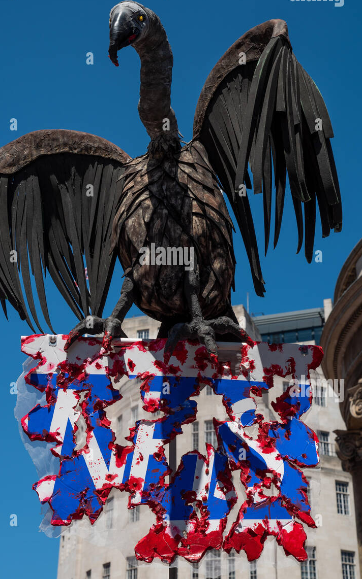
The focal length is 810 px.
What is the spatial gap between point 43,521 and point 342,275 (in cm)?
1713

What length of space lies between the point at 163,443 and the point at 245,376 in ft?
3.00

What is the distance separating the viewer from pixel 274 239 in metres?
7.52

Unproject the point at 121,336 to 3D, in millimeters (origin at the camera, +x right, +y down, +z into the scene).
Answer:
(-530, 419, 7133)

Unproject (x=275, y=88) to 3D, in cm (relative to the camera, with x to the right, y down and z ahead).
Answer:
(82, -176, 704)

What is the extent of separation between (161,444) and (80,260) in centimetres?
230

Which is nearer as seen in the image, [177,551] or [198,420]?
[177,551]

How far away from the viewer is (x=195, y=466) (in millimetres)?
6774

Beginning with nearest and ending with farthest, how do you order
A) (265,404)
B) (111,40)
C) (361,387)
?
1. (111,40)
2. (361,387)
3. (265,404)

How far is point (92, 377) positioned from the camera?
6930mm

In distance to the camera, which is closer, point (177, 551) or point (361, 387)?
point (177, 551)

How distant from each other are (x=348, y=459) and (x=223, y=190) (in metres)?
16.5

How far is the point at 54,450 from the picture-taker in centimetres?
672

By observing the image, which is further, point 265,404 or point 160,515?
point 265,404

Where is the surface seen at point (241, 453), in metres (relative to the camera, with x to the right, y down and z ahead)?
(0.51, 1.39, 6.84)

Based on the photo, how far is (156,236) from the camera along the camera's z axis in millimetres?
6961

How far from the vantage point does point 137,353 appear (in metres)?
6.97

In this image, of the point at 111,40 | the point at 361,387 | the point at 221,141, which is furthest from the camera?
the point at 361,387

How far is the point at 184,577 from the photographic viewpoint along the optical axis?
51.4m

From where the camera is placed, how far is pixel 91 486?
6.59m

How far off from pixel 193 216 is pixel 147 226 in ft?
1.35

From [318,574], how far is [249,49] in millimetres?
49581

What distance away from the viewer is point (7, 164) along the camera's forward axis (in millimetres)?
7910
